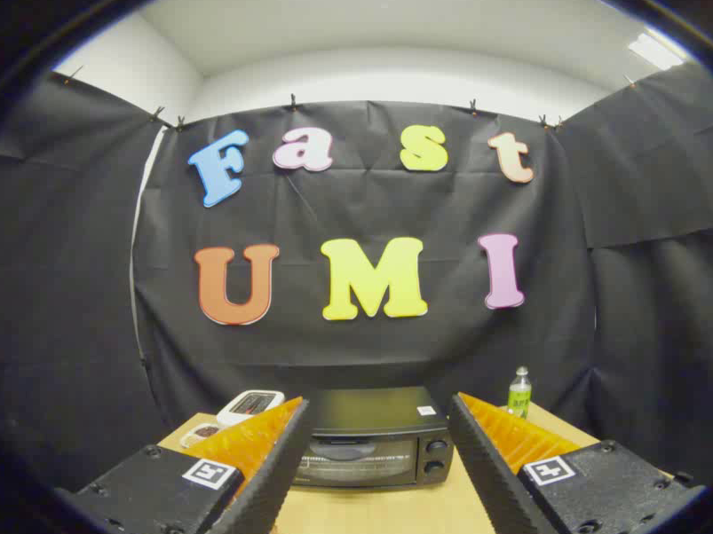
- the closed toaster oven seen at (374,449) vs the green bottle seen at (518,393) farther: the green bottle
- closest to lens, the spot at (304,358) or the spot at (352,222): the spot at (304,358)
- measured depth of the spot at (397,87): 127 centimetres
- the spot at (327,82) z distance from camera: 129 centimetres
